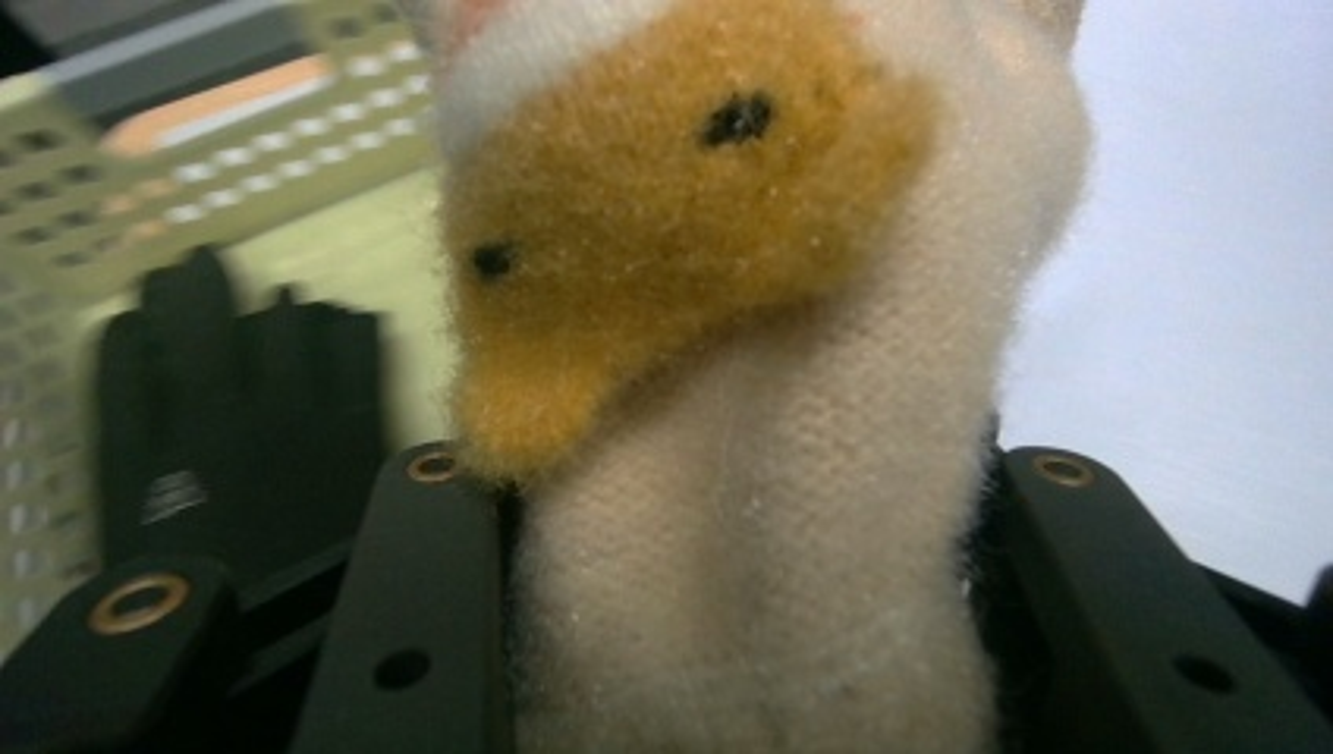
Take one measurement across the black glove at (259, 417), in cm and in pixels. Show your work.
Real size ≈ 9.1 cm
Endpoints: (99, 423), (385, 414)
Apparent size = √((385 − 99)² + (423 − 414)²) = 286 px
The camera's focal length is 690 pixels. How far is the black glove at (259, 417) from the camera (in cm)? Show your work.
Depth = focal length × real size ÷ apparent size = 690 × 9.1 ÷ 286 = 22.0 cm
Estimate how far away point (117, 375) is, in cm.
22.7
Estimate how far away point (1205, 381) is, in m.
0.247
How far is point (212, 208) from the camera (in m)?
0.262
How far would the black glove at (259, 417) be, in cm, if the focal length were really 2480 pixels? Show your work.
Depth = focal length × real size ÷ apparent size = 2480 × 9.1 ÷ 286 = 78.9 cm
